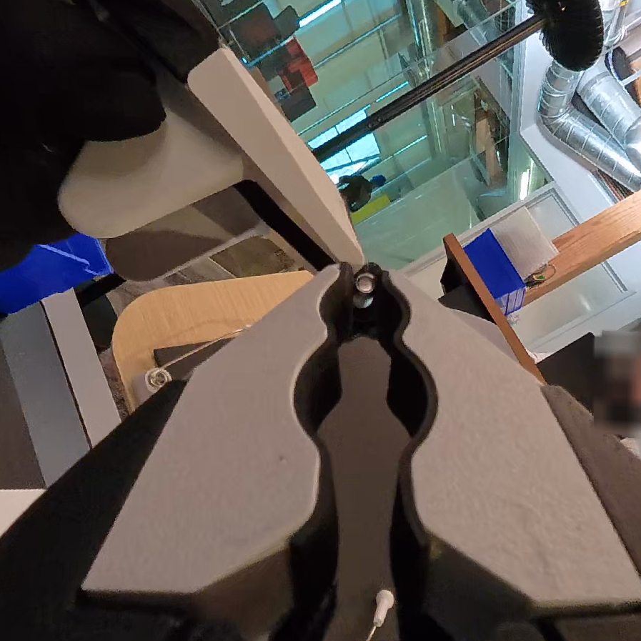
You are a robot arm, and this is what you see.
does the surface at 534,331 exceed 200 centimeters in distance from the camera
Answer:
yes
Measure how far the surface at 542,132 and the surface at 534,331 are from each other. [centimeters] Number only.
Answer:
152.1
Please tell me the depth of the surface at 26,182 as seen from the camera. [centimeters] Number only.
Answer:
15.8
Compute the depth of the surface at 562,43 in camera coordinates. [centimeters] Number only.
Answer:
182.7
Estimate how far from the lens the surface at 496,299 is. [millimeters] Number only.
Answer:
1656
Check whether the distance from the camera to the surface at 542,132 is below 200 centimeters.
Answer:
no
